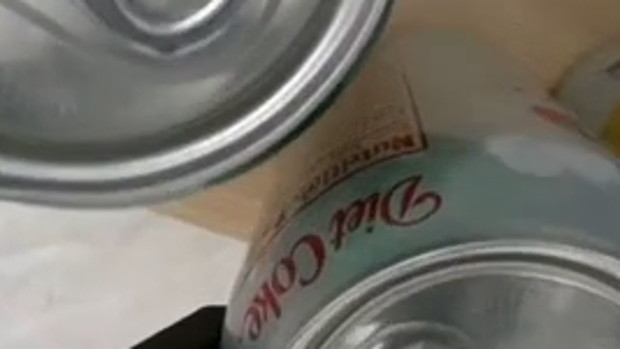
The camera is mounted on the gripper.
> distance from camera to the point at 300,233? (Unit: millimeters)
about 91 millimeters
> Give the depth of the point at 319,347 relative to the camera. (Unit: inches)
about 3.0 inches
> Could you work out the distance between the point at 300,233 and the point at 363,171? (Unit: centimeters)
about 1.1 centimeters
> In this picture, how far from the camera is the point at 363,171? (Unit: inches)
about 3.6 inches
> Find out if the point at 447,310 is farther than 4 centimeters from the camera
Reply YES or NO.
YES
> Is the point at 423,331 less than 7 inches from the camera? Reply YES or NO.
YES
